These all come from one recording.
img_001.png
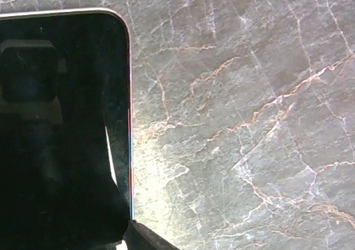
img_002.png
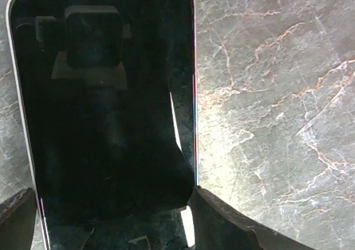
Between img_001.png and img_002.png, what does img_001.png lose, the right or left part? left
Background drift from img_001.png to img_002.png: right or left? right
